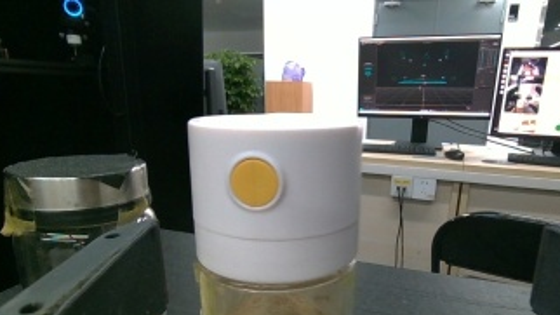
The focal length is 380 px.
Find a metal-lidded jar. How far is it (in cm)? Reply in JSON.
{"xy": [77, 227], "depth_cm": 15.0}
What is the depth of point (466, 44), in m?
1.567
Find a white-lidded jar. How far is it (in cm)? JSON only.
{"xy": [273, 261], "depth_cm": 11.3}
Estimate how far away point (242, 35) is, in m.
4.816
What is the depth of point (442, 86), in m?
1.652
